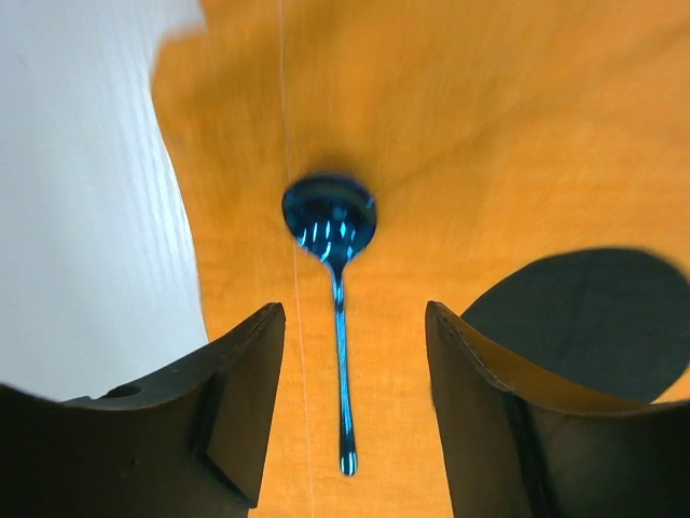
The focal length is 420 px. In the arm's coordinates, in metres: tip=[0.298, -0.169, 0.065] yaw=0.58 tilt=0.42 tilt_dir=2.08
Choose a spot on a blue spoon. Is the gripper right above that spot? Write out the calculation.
Blue spoon: at (341, 356)
Going straight down, the gripper lands at: (351, 260)
Offset right in the image ~ -0.006 m
Offset up in the image ~ -0.062 m
Image right, in the arm's axes = (cos(yaw), sin(yaw)) = (cos(0.58), sin(0.58)) = (0.836, 0.548)
Image up, in the arm's axes = (-sin(yaw), cos(yaw)) = (-0.548, 0.836)
Move = offset right * image right + offset up * image up = -0.006 * (0.836, 0.548) + (-0.062) * (-0.548, 0.836) = (0.029, -0.055) m
Goal = tip + move = (0.298, -0.169) + (0.029, -0.055) = (0.327, -0.224) m
Distance to move = sqrt(0.029**2 + (-0.055)**2) = 0.062 m
Lined up (within 0.02 m)? 0.062 >= 0.02, so no
